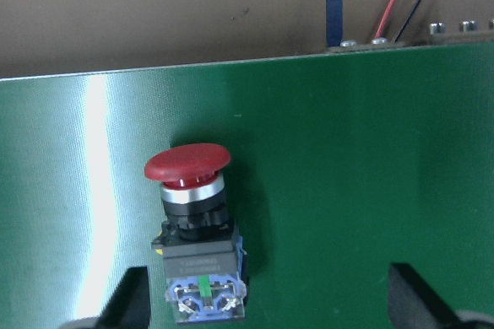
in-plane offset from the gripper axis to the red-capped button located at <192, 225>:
3 centimeters left, 1 centimeter up
